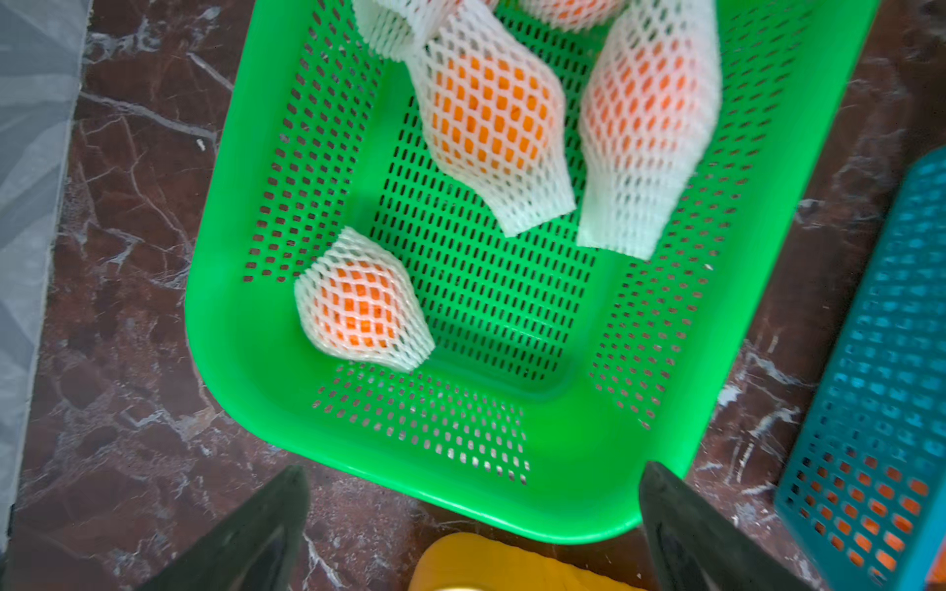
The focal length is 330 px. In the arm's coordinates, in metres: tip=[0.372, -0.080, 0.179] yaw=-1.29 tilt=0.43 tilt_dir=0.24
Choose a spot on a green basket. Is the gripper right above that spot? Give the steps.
Green basket: pixel (245, 388)
Where the gripper would land: (467, 354)
Gap right in the image ≈ -0.112 m
Gap up in the image ≈ 0.003 m
Image right, in the arm's axes = (cos(yaw), sin(yaw)) = (cos(-1.29), sin(-1.29)) = (0.277, -0.961)
Image up, in the arm's axes = (-sin(yaw), cos(yaw)) = (0.961, 0.277)
Move = gap right · image right + gap up · image up = -0.112 · (0.277, -0.961) + 0.003 · (0.961, 0.277) = (-0.028, 0.108) m
Target = tip + move = (0.372, -0.080) + (-0.028, 0.108) = (0.344, 0.028) m
Distance to move = √((-0.028)² + 0.108²) = 0.112 m
Lined up (within 0.02 m)? 0.112 ≥ 0.02, so no
